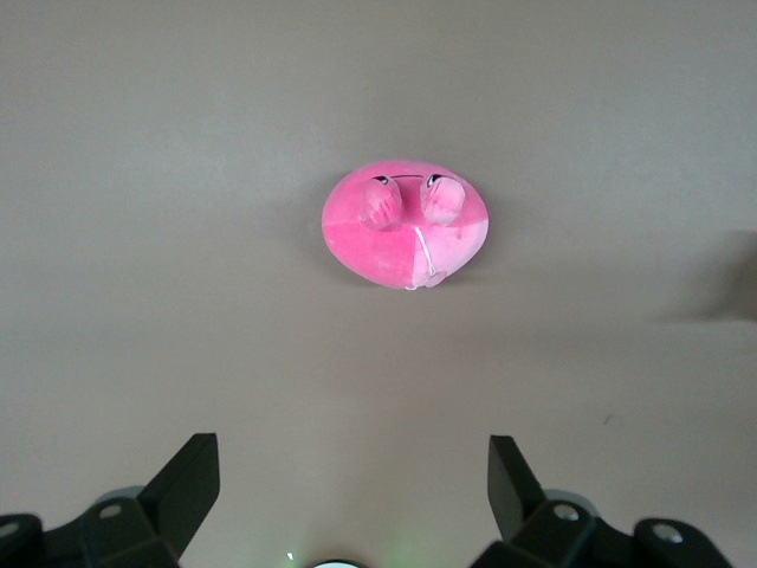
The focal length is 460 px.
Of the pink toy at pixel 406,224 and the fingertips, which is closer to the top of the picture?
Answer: The pink toy at pixel 406,224 is closer to the top edge than the fingertips.
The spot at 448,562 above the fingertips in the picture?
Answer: No.
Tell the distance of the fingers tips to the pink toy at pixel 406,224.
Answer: My estimate: 0.340m.
